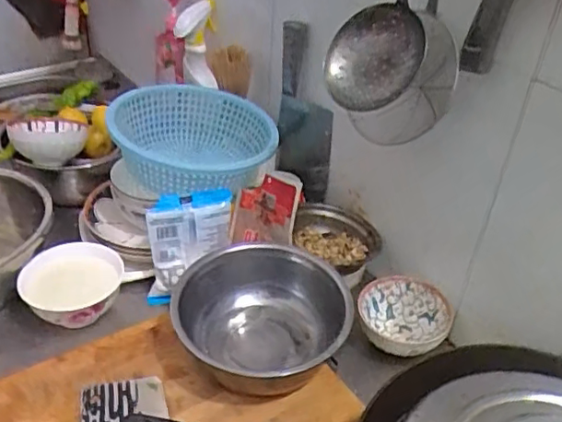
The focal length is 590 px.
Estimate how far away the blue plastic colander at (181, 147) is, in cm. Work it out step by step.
Endpoints: (111, 139), (278, 132)
Actual size ≈ 24.1 cm
Size in pixels = √((278 − 111)² + (139 − 132)²) = 167 px
Depth = focal length × actual size / size in pixels = 590 × 24.1 / 167 = 85.1 cm
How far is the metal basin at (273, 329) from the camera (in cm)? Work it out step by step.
Endpoints: (169, 313), (354, 313)
Actual size ≈ 22.1 cm
Size in pixels = 354 − 169 = 185 px
Depth = focal length × actual size / size in pixels = 590 × 22.1 / 185 = 70.5 cm
